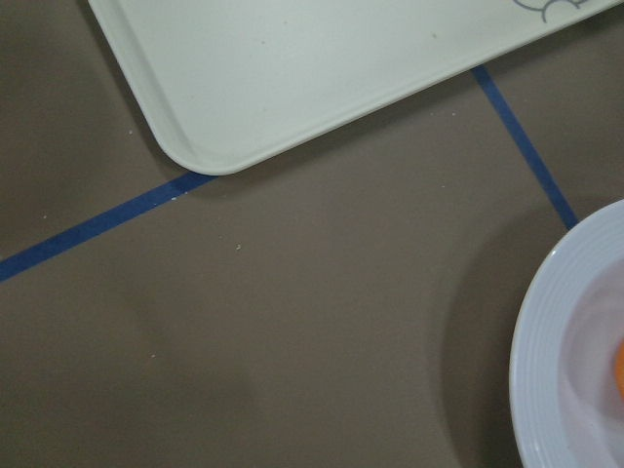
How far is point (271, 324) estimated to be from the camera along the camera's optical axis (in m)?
0.250

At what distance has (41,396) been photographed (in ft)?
0.753

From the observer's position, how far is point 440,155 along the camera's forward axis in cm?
27.9

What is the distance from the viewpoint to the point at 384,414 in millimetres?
251

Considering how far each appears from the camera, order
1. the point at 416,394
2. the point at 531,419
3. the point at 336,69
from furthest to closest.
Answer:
the point at 336,69
the point at 416,394
the point at 531,419

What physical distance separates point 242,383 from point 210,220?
0.298ft

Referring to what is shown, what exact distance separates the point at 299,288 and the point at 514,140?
166 millimetres

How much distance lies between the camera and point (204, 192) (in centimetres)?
25.6

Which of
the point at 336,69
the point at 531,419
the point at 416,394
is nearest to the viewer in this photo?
the point at 531,419

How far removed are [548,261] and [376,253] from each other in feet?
0.297

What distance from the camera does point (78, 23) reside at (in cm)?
26.0

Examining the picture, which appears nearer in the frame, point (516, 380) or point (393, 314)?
point (516, 380)

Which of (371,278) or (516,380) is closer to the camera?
(516,380)

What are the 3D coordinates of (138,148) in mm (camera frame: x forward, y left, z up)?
(255, 97, 49)

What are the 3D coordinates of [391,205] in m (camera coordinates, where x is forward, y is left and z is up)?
(0.270, -0.047, 0.018)

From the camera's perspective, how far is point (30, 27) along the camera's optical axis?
0.257 meters

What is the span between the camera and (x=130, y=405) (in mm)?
235

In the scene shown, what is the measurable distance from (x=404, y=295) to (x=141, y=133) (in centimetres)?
17.6

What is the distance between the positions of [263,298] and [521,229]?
163 mm

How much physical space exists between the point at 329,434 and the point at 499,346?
0.111 m

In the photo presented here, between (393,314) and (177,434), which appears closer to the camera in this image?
(177,434)

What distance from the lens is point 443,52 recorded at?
0.943 feet

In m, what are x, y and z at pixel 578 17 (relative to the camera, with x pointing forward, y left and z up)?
(0.298, -0.177, 0.145)
